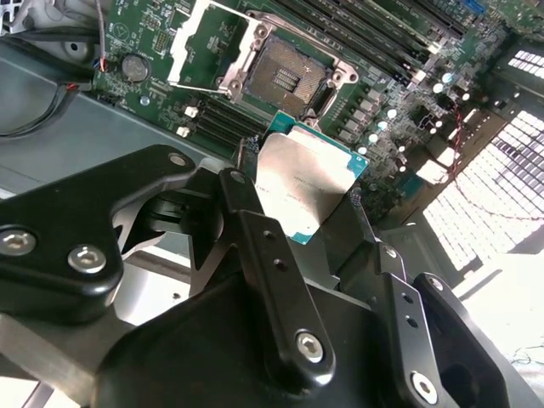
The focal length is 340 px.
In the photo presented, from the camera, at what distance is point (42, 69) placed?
0.922 feet

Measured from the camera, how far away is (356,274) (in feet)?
0.399

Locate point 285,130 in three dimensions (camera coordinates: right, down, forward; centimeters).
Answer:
(0.6, -2.9, 13.8)

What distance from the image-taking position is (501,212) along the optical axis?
237 millimetres

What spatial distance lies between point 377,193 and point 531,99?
0.145 metres

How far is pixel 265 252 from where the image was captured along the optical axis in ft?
0.265

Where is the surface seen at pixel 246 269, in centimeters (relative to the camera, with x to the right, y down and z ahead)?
(-0.6, 1.6, 7.9)

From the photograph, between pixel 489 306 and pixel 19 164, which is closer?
pixel 19 164

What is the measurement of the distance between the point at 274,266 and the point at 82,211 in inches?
1.71

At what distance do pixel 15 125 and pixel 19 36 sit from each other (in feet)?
0.338

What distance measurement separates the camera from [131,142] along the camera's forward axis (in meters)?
0.270

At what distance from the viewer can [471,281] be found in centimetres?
22.4

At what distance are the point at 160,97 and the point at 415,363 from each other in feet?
0.927

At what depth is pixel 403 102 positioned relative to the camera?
0.290 m

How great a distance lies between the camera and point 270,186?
0.486 feet

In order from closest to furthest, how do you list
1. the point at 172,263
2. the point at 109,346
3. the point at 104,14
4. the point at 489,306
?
the point at 109,346 < the point at 172,263 < the point at 489,306 < the point at 104,14

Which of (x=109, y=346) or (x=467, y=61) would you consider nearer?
(x=109, y=346)

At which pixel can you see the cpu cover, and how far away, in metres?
(202, 47), 0.266 metres
